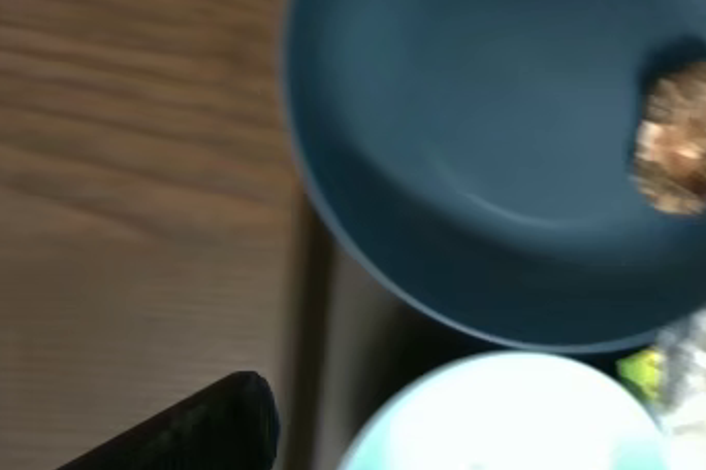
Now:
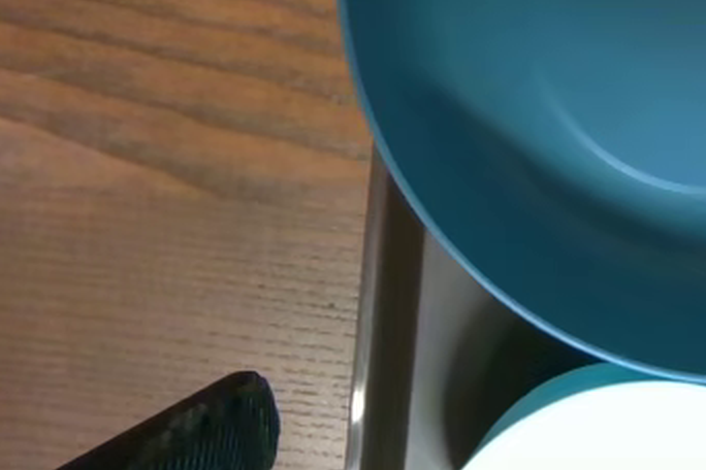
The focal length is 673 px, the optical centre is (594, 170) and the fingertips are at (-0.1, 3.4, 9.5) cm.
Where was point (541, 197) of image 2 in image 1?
[432, 231]
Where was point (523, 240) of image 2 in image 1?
[418, 258]
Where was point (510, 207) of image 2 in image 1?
[408, 236]
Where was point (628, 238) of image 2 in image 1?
[500, 259]
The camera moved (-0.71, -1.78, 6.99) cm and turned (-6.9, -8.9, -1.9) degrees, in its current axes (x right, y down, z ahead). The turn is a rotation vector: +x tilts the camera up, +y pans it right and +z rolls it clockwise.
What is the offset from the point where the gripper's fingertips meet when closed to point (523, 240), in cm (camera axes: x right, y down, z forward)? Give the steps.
In image 1: (418, 258)
Lens distortion: small
With the camera's turn undone = (418, 258) rotated by (6.9, 8.9, 1.9) degrees = (526, 171)
Shift in y = 171 - 240 = -69 px
Pixels from centre = 171 - 170 = 1 px
Depth = (focal length × move down - pixels from centre × move ahead) / shift = (673 × (-1.78) - 1 × 6.99) / (-69) = (-1197.94 - 6.99) / (-69) = -1204.93 / (-69) = 17.5 cm
Right of the camera = (x - centre x) × depth / focal length = (523 - 594) × 17.5 / 673 = -1.8 cm
Down from the camera = (y - centre y) × depth / focal length = (240 - 170) × 17.5 / 673 = 1.8 cm
Offset = (right, down, depth) - fingertips = (-1.8, 1.8, 17.5) - (-0.1, 3.4, 9.5) = (-1.7, -1.6, 8.0) cm
Would closing now pinch that exact spot? no
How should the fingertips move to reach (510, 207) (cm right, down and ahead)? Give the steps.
In image 1: (408, 236)
Lens distortion: small
With the camera's turn undone = (408, 236) rotated by (6.9, 8.9, 1.9) degrees = (517, 150)
Shift in y = 150 - 207 = -57 px
Pixels from centre = 150 - 170 = -20 px
Depth = (focal length × move down - pixels from centre × move ahead) / shift = (673 × (-1.78) - (-20) × 6.99) / (-57) = (-1197.94 - (-139.8)) / (-57) = -1058.14 / (-57) = 18.6 cm
Right of the camera = (x - centre x) × depth / focal length = (510 - 594) × 18.6 / 673 = -2.3 cm
Down from the camera = (y - centre y) × depth / focal length = (207 - 170) × 18.6 / 673 = 1.0 cm
Offset = (right, down, depth) - fingertips = (-2.3, 1.0, 18.6) - (-0.1, 3.4, 9.5) = (-2.2, -2.4, 9.1) cm
Would closing now pinch that exact spot? no
